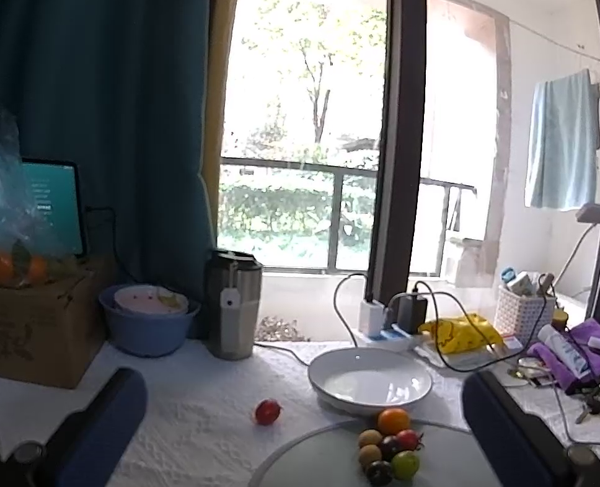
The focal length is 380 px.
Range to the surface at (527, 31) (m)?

1.80

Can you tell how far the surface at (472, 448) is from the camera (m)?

0.37

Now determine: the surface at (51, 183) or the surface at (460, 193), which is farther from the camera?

surface at (460, 193)

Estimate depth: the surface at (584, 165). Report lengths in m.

1.39

